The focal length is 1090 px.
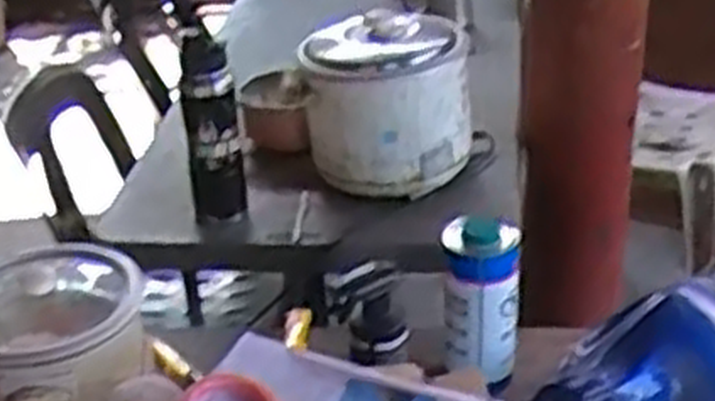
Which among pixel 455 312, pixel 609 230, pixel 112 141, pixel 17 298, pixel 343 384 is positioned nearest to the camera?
pixel 343 384

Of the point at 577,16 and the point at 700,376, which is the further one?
the point at 577,16

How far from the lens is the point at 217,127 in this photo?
1.412 meters

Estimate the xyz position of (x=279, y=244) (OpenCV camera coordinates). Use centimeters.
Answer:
(-10.7, 6.0, 149.3)

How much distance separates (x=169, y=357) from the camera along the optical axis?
53.67 inches

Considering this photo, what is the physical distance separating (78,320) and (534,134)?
2.509 feet

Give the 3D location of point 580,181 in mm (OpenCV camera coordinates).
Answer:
(331, -27, 1649)

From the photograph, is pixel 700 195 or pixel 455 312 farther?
pixel 700 195

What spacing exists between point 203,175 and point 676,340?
2.062 ft

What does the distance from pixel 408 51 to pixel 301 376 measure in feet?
2.024

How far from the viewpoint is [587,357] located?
51.13 inches

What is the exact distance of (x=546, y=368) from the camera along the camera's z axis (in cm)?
138.1

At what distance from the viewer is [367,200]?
4.993 ft

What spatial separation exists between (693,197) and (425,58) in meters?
0.962

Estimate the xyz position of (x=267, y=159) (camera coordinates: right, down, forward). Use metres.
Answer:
(-0.140, -0.063, 1.703)

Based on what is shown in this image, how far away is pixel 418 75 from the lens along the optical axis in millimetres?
1464

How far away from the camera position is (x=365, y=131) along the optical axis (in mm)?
1462

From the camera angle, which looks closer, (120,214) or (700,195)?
(120,214)

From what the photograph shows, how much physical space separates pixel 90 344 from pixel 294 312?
0.363 metres

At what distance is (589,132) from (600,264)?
204mm

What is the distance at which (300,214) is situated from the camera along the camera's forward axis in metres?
1.482

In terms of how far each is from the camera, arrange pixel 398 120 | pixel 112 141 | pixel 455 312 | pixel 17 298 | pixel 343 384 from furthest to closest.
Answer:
pixel 112 141 → pixel 398 120 → pixel 455 312 → pixel 17 298 → pixel 343 384

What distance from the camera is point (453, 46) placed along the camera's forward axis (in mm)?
1517
